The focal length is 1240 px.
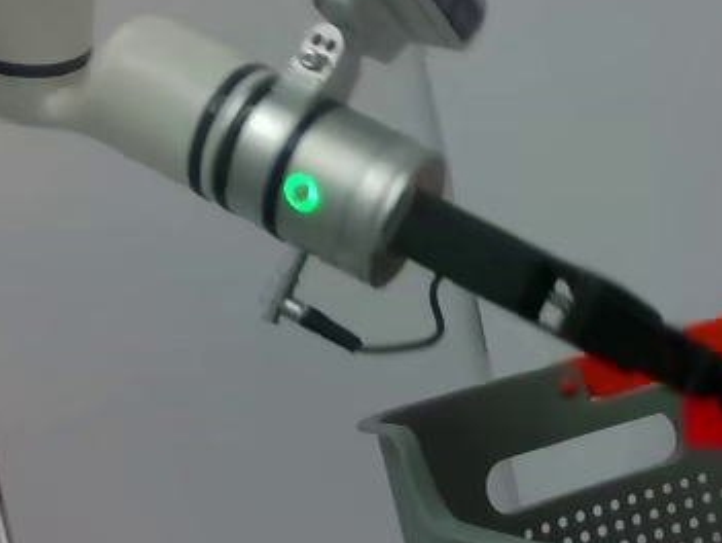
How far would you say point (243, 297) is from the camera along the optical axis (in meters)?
0.870

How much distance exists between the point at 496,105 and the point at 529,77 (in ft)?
0.143

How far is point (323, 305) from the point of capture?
893 mm

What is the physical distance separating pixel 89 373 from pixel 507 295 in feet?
1.534

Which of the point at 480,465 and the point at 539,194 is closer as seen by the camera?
the point at 480,465

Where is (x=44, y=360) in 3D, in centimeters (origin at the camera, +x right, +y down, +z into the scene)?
(-20.5, 5.8, 81.7)

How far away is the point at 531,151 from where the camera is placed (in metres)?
0.830

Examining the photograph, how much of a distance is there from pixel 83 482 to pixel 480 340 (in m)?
0.307

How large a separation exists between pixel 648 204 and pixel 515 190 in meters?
0.138

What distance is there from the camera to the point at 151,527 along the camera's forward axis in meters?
0.835

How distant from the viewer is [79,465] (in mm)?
821

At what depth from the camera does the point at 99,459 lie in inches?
32.54

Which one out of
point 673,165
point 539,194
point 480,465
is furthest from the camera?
point 539,194

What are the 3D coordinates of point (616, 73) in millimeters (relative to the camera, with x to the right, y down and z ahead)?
(152, -118, 740)

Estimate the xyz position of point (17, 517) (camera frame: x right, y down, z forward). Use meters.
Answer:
(-0.219, 0.157, 0.805)

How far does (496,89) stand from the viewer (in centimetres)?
85.0

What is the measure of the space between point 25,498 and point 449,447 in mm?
352

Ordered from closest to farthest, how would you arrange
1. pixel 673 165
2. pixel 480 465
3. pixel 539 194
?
pixel 480 465
pixel 673 165
pixel 539 194

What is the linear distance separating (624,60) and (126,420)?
39.7cm

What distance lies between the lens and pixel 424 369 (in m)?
0.919

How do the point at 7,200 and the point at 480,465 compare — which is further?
the point at 7,200

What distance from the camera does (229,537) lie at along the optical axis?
0.854 meters
